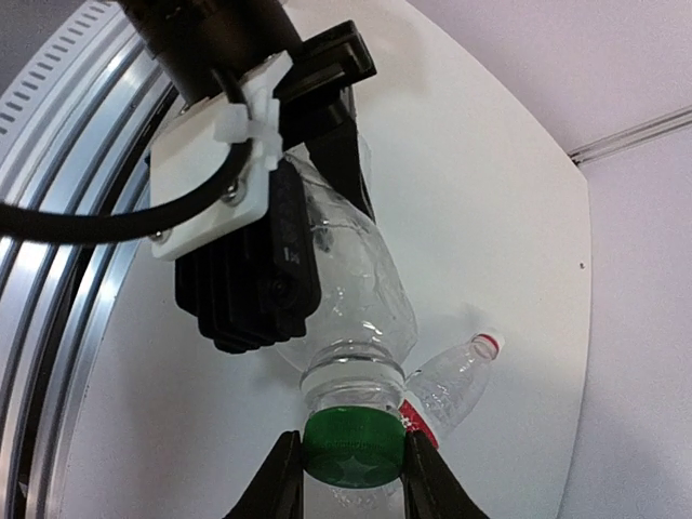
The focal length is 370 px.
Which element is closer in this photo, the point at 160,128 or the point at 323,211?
the point at 323,211

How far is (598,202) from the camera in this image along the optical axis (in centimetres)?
66.3

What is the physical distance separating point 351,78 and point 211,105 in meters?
0.054

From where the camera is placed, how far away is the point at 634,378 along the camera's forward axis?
471mm

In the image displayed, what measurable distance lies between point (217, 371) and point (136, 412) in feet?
0.227

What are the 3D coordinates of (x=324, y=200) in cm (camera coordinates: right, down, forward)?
(-0.9, -2.2, 13.9)

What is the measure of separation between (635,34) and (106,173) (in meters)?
0.773

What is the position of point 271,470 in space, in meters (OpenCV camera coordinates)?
(-0.017, 0.047, 0.071)

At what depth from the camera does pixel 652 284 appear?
50.3 centimetres

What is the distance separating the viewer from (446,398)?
0.987 ft

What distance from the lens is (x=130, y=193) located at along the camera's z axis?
240 millimetres

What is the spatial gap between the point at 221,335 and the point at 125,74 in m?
0.285

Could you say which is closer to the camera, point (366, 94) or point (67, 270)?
point (67, 270)

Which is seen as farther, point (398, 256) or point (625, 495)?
point (625, 495)

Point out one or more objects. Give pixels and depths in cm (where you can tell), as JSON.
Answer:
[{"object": "clear bottle", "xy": [348, 284]}, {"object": "green cap", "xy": [350, 448], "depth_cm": 8.5}]

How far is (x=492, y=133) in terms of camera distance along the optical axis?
1.671 ft

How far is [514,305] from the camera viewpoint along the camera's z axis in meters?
0.455

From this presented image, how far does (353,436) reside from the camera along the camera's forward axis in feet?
0.285
